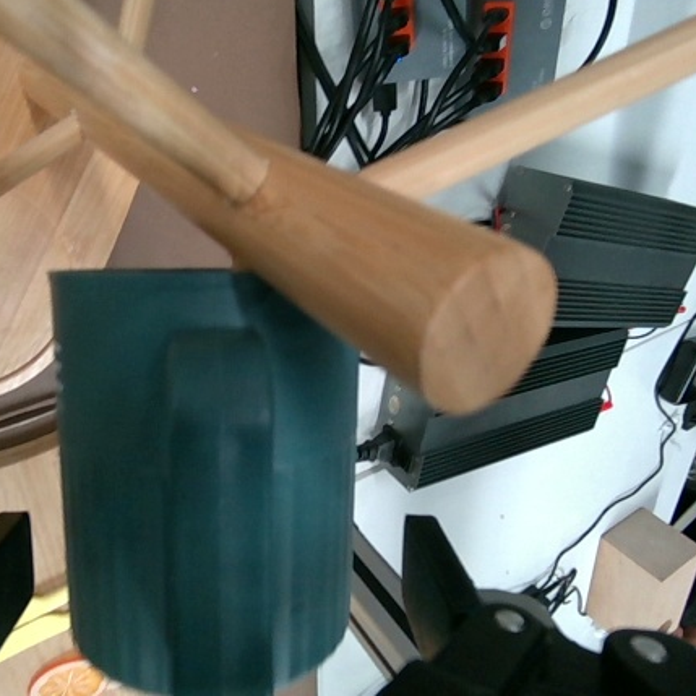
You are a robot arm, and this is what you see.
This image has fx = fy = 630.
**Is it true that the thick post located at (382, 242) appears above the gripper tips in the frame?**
Yes.

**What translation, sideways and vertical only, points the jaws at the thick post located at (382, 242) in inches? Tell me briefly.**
1.1 inches right and 3.1 inches up, then it's aligned.

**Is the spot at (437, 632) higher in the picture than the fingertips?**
No.

